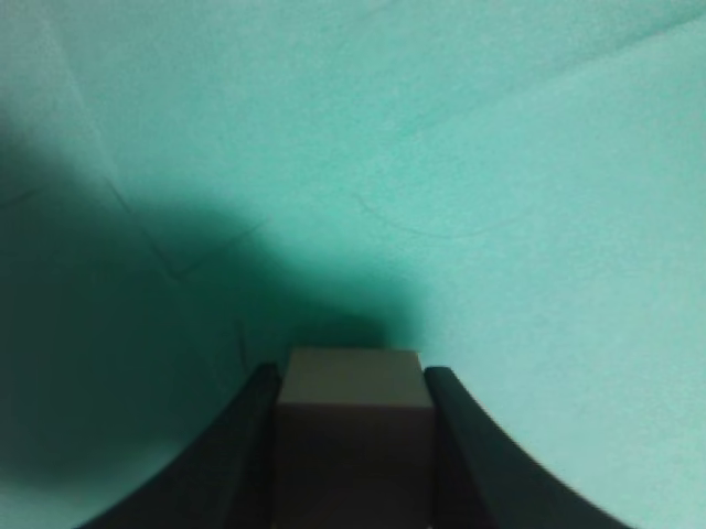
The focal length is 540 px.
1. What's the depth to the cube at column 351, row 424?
98 mm
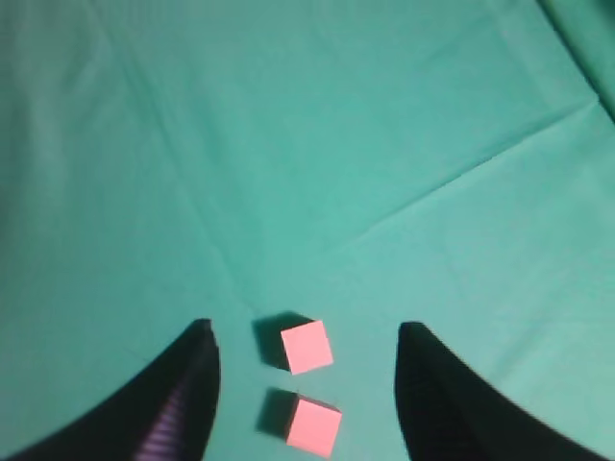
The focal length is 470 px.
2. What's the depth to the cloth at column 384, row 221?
394 mm
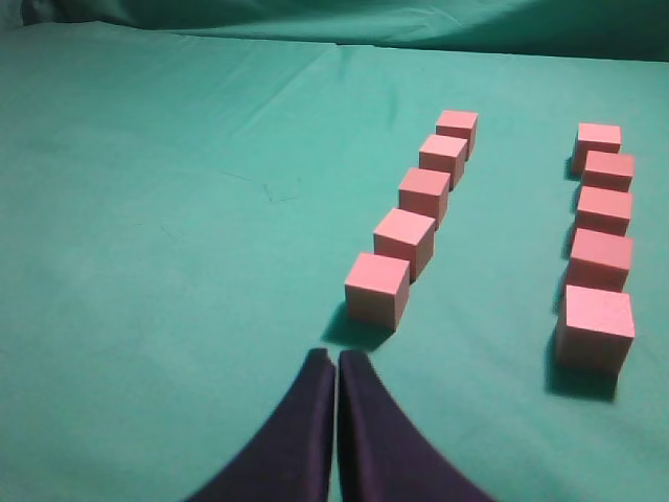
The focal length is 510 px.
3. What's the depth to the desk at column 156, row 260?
345 mm
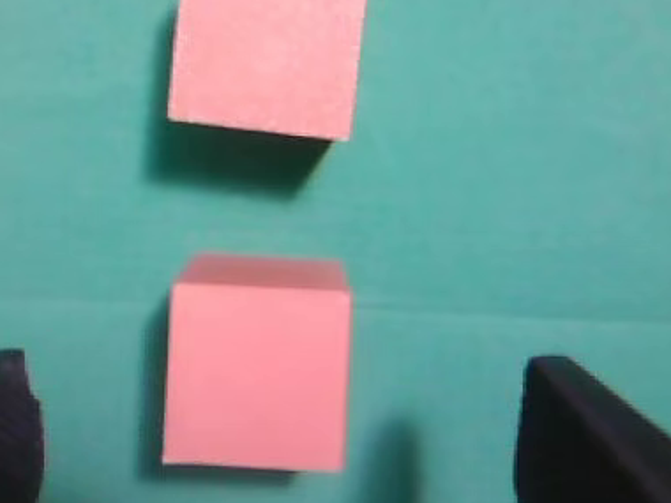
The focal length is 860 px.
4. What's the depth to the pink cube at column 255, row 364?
145 mm
